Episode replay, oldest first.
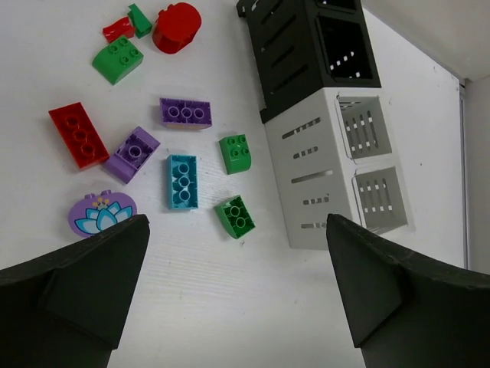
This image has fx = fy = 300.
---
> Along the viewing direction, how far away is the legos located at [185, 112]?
Estimated at 37.1 centimeters.
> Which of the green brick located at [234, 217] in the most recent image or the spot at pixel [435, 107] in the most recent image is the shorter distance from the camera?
The green brick located at [234, 217] in the most recent image, I think.
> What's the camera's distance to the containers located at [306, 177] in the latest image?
Its depth is about 38.4 centimeters.
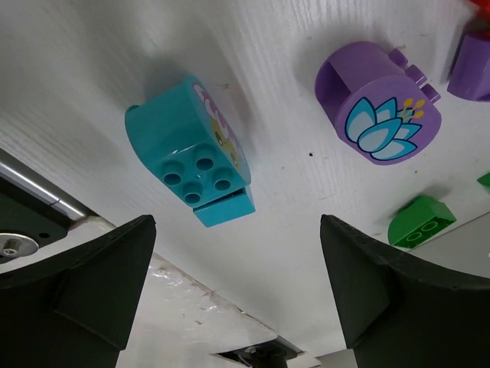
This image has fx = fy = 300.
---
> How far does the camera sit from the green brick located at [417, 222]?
Close to 24.4 centimeters.
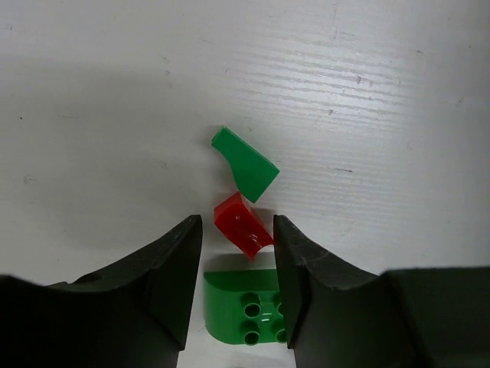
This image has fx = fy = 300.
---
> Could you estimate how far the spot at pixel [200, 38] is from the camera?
About 12.9 centimeters from the camera.
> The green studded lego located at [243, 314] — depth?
I'd say 14.3 centimeters.
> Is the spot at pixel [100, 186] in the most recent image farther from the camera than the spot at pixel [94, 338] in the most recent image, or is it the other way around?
Looks like the spot at pixel [100, 186] in the most recent image.
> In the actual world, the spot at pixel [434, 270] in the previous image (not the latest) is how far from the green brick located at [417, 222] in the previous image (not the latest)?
Best guess: 18.9 centimeters.
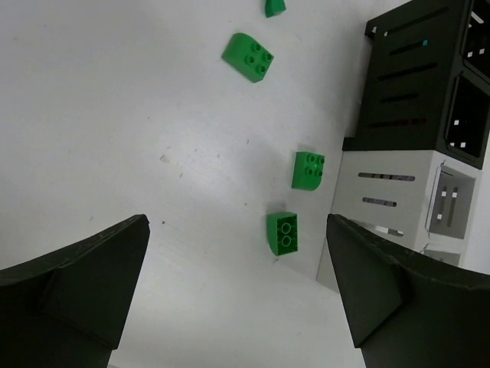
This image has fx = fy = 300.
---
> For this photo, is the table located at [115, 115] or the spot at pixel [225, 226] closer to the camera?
The nearer one is the table located at [115, 115].
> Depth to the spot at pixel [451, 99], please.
Estimated at 31.2 centimeters.
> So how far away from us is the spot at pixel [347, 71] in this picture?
About 41.0 centimeters.
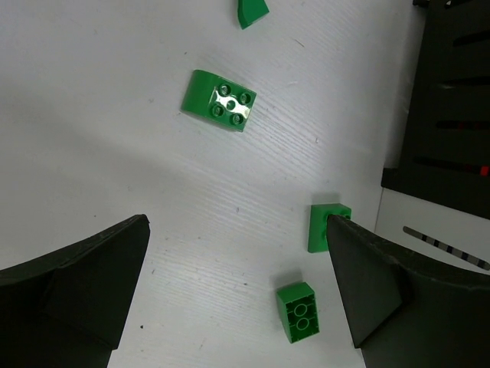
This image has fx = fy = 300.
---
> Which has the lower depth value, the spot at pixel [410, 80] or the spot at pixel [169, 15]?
The spot at pixel [169, 15] is the nearer one.
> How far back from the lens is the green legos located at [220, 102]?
Close to 21.8 centimeters.
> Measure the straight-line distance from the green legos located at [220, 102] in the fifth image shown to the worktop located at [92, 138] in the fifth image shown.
My estimate is 9.6 centimeters.
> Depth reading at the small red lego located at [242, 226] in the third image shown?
13.9 centimeters, roughly.
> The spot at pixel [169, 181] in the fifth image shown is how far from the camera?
23.8 centimeters or so.
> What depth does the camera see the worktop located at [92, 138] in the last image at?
21.5 centimeters.
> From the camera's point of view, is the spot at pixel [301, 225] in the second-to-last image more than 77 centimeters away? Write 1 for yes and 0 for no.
0
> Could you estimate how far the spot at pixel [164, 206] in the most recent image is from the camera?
Approximately 24.1 centimeters.
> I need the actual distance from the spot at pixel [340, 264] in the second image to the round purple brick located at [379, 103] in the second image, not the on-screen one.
~7.1 centimeters
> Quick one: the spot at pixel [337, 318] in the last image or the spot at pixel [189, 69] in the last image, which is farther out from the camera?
I'd go with the spot at pixel [337, 318] in the last image.
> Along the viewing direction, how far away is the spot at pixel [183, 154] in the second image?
I'd say 12.3 centimeters.
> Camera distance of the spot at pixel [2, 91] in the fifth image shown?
19.3 centimeters or so.
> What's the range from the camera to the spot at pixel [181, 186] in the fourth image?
About 31.6 centimeters.
